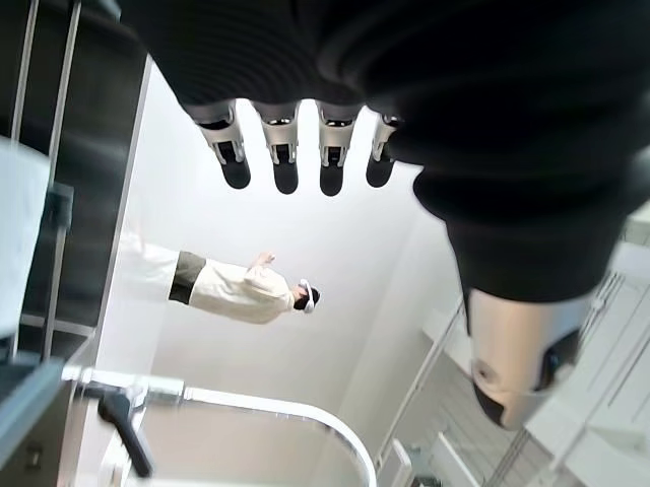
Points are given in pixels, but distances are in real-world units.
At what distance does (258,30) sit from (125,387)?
1.453ft

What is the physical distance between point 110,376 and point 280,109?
430mm

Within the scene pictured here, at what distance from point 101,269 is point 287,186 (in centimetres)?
33.0

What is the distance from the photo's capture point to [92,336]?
15.40 inches

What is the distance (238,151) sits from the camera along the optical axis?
15.0cm

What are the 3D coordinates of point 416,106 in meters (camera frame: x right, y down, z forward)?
(0.015, -0.027, 0.055)

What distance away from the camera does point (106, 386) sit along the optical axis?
38.2 cm

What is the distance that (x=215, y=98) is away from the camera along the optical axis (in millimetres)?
88

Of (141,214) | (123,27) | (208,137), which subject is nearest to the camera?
(208,137)

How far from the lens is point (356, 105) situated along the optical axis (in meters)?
0.107

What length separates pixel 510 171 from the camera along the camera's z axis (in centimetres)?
4.9

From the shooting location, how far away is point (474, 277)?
63 mm

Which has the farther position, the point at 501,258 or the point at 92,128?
the point at 92,128

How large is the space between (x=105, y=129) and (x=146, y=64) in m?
0.084

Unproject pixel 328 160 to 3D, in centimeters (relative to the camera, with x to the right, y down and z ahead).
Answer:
(-0.1, -5.5, 16.9)

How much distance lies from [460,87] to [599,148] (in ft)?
0.070

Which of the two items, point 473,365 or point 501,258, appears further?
point 473,365

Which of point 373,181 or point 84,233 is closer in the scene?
point 373,181

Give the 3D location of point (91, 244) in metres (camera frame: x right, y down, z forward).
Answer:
(-0.284, -0.023, 0.379)

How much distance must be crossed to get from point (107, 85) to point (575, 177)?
429 millimetres

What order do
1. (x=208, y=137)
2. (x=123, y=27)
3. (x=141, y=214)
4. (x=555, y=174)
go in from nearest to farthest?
(x=555, y=174) → (x=208, y=137) → (x=123, y=27) → (x=141, y=214)

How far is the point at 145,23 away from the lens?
63 millimetres

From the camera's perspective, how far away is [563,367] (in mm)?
65
